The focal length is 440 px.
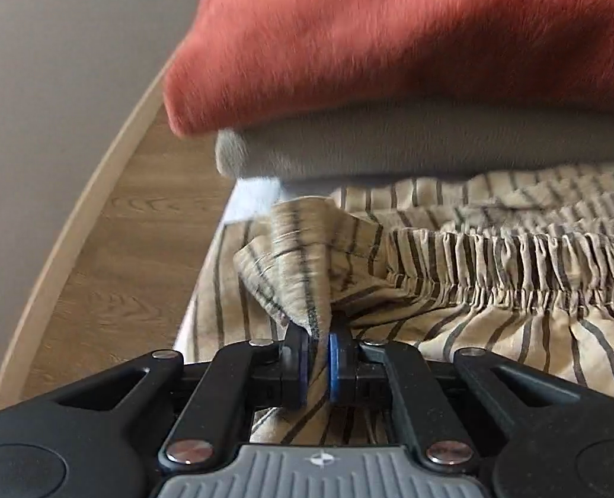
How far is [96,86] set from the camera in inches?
37.66

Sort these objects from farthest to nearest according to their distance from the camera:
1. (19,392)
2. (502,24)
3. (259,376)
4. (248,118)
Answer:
(19,392) → (248,118) → (502,24) → (259,376)

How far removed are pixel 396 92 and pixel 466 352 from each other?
0.338 feet

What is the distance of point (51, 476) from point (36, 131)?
3.218 feet

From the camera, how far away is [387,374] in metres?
0.092

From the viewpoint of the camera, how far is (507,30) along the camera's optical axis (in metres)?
0.127

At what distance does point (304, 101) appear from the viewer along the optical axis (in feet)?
0.548

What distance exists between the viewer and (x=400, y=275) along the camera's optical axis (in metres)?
0.143

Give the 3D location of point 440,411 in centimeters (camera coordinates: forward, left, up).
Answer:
(7.1, -2.3, -2.9)

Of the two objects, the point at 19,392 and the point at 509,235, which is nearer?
the point at 509,235

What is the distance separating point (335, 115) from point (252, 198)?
2.46 inches

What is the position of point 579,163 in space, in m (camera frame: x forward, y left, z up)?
(0.154, -0.111, 0.034)

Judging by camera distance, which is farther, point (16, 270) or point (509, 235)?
point (16, 270)

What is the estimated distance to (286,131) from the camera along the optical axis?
0.652 ft

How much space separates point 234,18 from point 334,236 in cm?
10.4

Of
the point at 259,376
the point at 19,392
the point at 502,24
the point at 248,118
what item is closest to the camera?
the point at 259,376

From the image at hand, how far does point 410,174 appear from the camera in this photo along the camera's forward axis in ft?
0.594

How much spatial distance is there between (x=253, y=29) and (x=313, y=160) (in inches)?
2.61

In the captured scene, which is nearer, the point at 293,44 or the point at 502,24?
the point at 502,24

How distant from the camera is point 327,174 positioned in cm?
20.1

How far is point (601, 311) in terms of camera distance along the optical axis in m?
0.115

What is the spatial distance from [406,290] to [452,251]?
0.020 m

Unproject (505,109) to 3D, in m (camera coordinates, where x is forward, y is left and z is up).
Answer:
(0.157, -0.079, 0.054)
